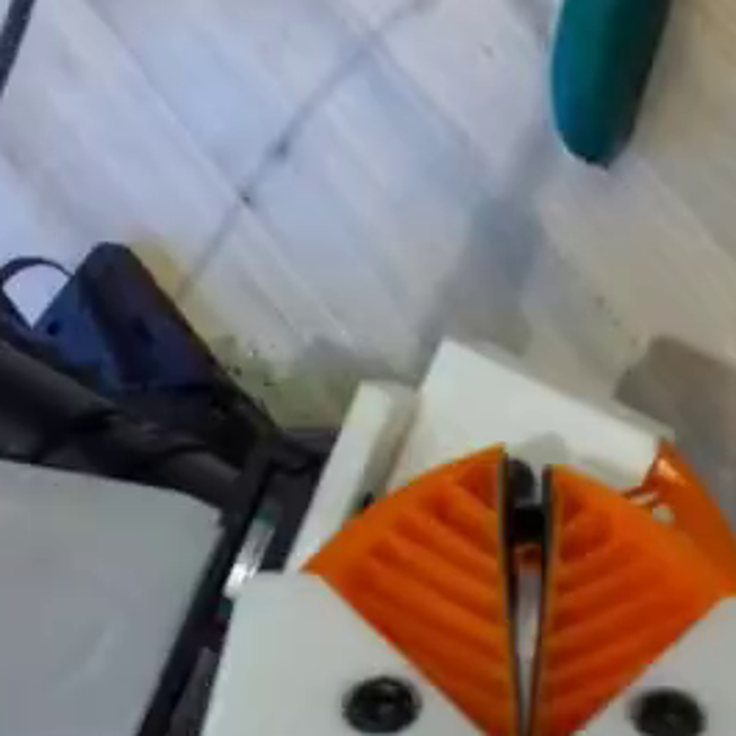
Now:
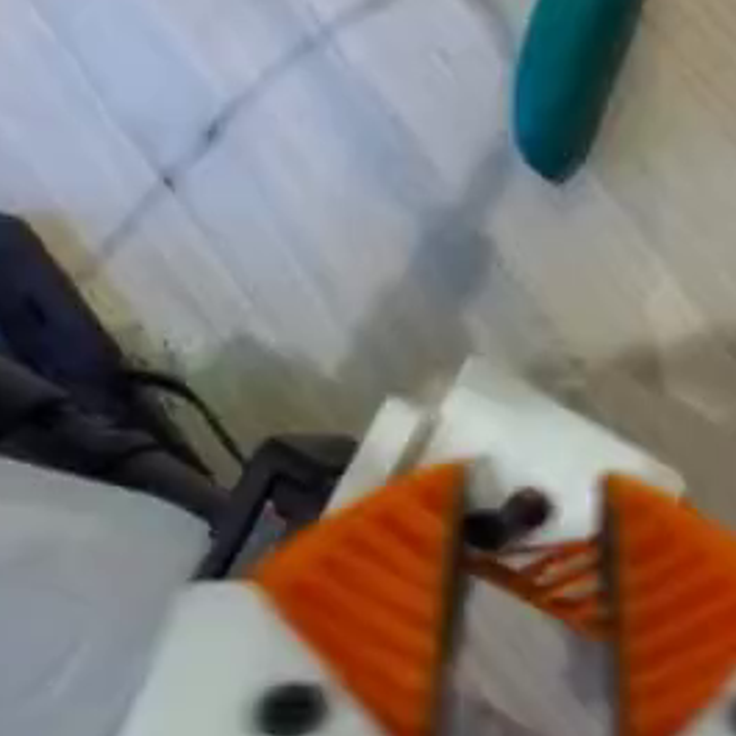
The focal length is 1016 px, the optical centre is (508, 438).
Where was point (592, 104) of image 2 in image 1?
[629, 84]
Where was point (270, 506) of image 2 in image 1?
[270, 493]
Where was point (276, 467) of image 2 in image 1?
[272, 457]
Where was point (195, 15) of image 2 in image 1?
[260, 40]
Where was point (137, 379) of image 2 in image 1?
[231, 385]
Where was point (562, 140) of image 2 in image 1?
[600, 121]
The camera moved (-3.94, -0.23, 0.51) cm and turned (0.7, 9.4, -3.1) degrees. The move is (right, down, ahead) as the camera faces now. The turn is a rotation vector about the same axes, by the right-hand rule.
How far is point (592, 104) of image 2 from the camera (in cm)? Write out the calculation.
Same point in image 1: (629, 84)
Lens distortion: small
With the camera's turn undone = (629, 84) rotated by (-0.7, -9.4, 3.1) degrees = (480, 103)
Parallax in x = 480 - 592 = -112 px
Pixels from centre = 480 - 508 = -28 px
Depth = (focal length * move right - pixels from centre * move ahead) / parallax = (1016 * (-3.94) - (-28) * 0.51) / (-112) = (-4003.04 - (-14.28)) / (-112) = -3988.76 / (-112) = 35.6 cm
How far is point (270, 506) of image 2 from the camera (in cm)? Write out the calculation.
Same point in image 1: (270, 493)
Lens distortion: small
With the camera's turn undone = (270, 493) rotated by (-0.7, -9.4, 3.1) degrees = (82, 490)
Parallax in x = 82 - 270 = -188 px
Pixels from centre = 82 - 508 = -426 px
Depth = (focal length * move right - pixels from centre * move ahead) / parallax = (1016 * (-3.94) - (-426) * 0.51) / (-188) = (-4003.04 - (-217.26)) / (-188) = -3785.78 / (-188) = 20.1 cm
